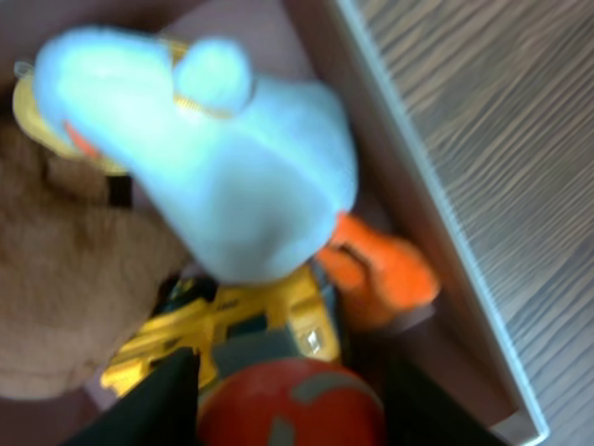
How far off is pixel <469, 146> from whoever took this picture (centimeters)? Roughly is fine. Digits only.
20

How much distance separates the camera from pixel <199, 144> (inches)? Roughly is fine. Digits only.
5

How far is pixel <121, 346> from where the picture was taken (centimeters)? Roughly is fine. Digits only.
16

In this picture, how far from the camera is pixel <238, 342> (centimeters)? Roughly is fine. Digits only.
15

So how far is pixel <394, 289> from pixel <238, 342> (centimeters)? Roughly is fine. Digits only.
6

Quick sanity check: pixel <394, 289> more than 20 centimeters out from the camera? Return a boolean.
false

